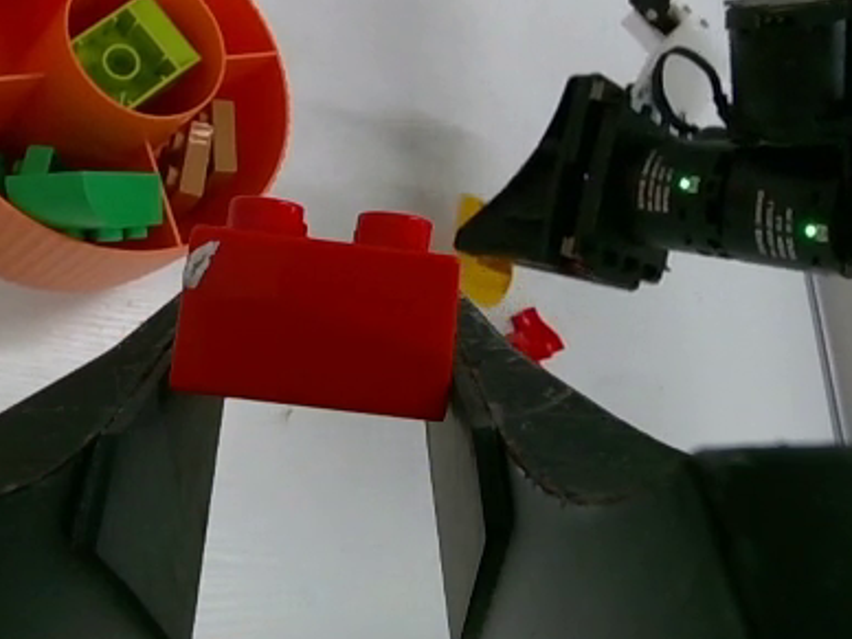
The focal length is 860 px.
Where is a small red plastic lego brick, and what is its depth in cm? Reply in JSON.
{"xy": [295, 319], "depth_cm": 10.5}
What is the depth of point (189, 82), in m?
0.330
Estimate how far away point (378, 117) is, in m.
0.531
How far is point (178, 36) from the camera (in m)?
0.325
